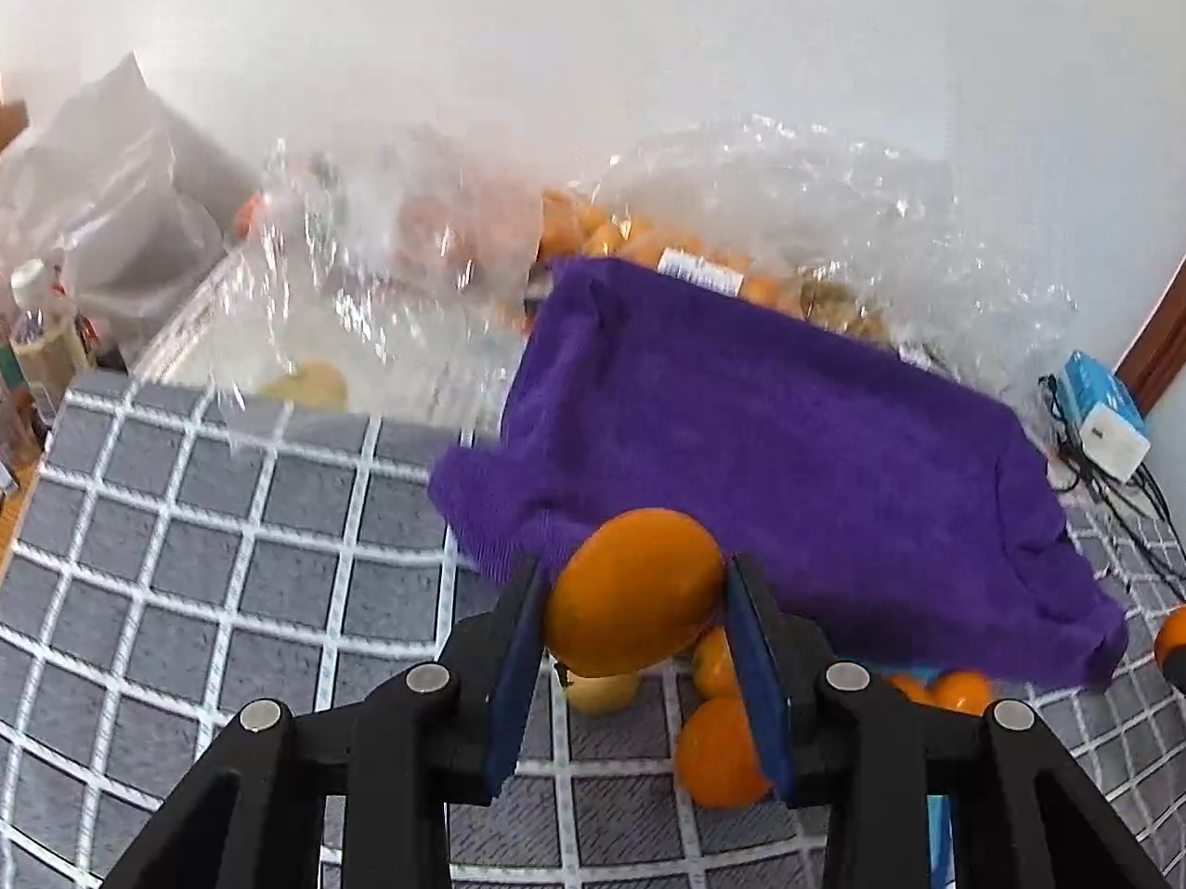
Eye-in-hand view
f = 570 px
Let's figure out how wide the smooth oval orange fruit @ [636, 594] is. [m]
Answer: I'd put it at 0.040 m.
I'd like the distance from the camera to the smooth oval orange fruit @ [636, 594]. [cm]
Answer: Looks like 10.7 cm.
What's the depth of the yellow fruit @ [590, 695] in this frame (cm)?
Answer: Close to 18.0 cm.
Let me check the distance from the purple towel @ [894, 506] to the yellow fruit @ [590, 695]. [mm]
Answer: Around 210 mm.
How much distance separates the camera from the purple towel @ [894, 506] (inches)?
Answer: Somewhere near 11.9 in.
